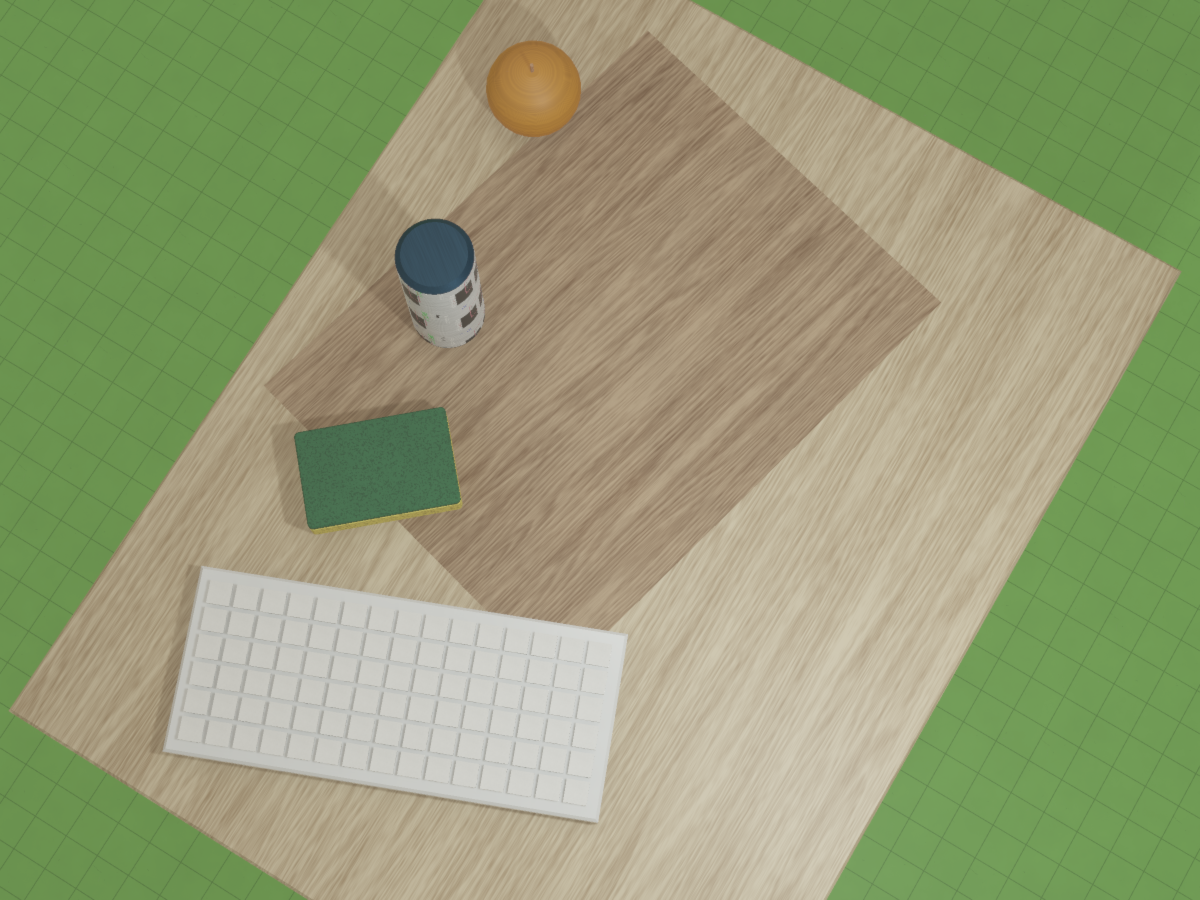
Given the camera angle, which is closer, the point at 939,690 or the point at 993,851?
the point at 939,690

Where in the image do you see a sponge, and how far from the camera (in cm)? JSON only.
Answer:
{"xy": [377, 470], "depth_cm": 144.4}

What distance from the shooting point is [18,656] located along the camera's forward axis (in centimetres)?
222.7

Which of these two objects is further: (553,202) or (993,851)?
(993,851)

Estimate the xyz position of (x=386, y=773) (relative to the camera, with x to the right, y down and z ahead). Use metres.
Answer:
(-0.145, 0.220, 1.407)

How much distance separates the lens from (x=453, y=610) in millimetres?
1433

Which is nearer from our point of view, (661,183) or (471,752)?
(471,752)

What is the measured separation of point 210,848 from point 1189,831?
3.384ft

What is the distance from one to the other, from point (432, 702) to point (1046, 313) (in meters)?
0.521

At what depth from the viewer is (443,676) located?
4.655 feet

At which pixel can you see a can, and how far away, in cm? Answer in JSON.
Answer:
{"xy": [440, 282], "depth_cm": 136.2}

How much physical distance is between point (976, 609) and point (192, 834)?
1053mm

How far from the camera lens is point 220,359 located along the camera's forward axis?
230.4 cm

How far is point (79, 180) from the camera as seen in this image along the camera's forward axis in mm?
2353

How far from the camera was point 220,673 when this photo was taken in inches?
55.90

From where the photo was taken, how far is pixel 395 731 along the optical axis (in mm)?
1410

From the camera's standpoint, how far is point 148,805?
86.22 inches

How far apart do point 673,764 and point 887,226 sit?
0.421 m

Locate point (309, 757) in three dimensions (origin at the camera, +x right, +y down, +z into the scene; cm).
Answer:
(-19.7, 20.9, 140.6)
